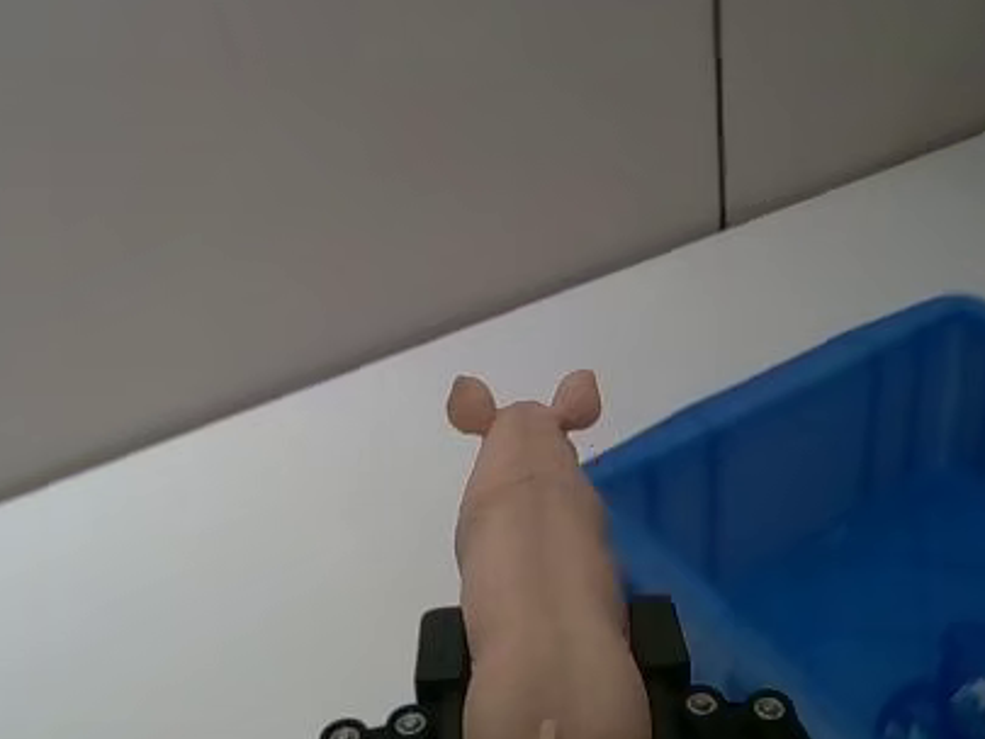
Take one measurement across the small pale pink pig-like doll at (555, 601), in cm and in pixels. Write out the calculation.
Real size ≈ 2.7 cm
Edge pixels: (463, 609), (621, 596)
Size in the image = sqrt((621 - 463)^2 + (609 - 596)^2) = 159 px
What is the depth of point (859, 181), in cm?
63.4
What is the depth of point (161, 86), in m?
0.40
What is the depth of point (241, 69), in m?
0.42
